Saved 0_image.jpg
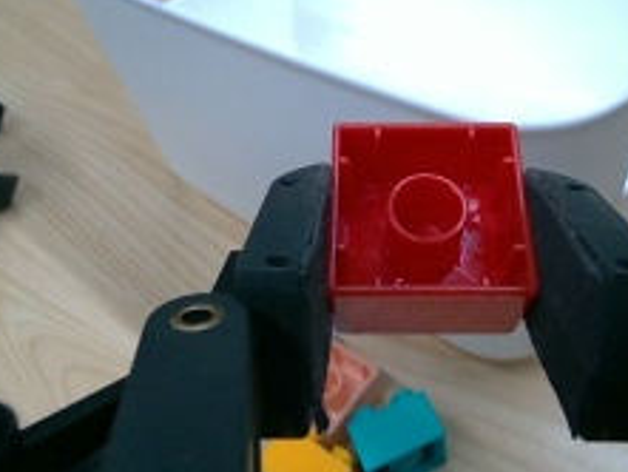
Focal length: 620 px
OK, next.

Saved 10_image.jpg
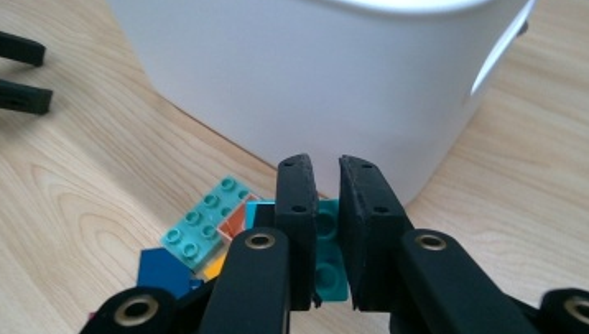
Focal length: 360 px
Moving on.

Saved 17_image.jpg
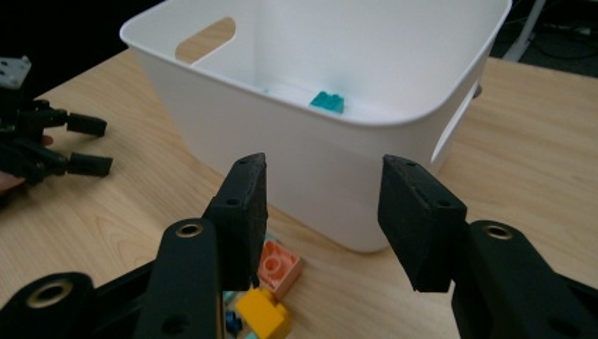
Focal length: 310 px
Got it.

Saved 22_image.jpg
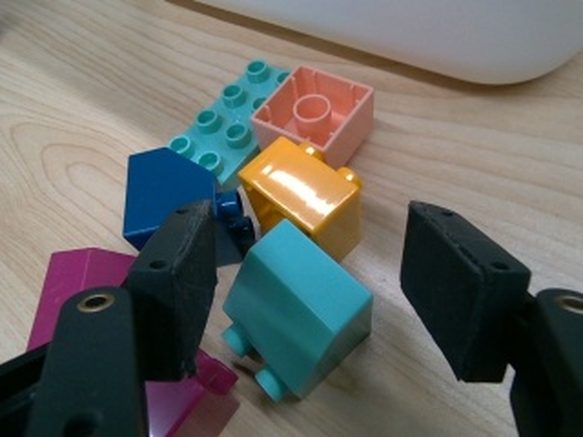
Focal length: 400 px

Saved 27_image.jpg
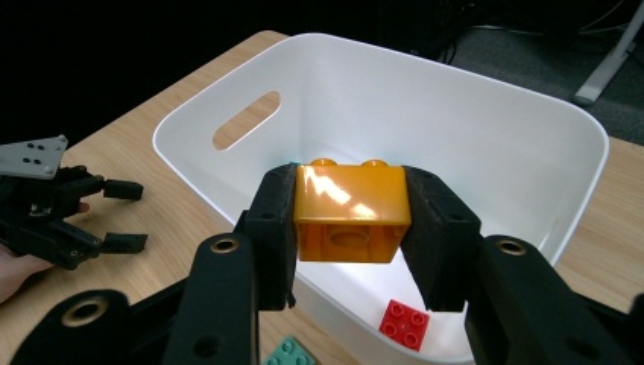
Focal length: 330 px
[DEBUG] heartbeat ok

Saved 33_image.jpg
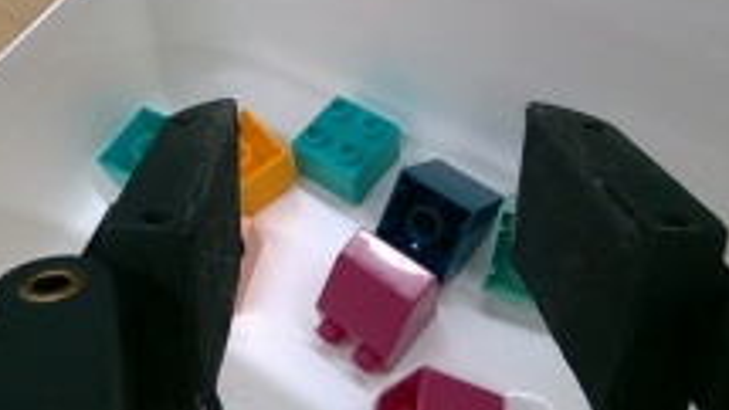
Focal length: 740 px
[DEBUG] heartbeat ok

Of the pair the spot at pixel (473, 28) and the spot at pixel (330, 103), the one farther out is the spot at pixel (330, 103).
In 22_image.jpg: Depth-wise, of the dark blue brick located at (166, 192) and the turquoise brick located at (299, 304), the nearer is the turquoise brick.
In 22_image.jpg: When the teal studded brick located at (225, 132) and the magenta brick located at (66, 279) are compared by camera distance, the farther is the teal studded brick.
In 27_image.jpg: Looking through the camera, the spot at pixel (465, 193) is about thirty centimetres away.
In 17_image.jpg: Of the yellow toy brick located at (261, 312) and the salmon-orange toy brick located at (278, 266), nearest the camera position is the yellow toy brick.
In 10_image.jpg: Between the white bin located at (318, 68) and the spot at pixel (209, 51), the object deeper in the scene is the spot at pixel (209, 51).
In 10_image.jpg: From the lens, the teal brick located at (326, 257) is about ten centimetres away.
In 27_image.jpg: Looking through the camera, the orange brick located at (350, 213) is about nine centimetres away.
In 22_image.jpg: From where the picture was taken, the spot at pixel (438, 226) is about nine centimetres away.
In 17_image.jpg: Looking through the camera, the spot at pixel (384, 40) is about twenty-nine centimetres away.
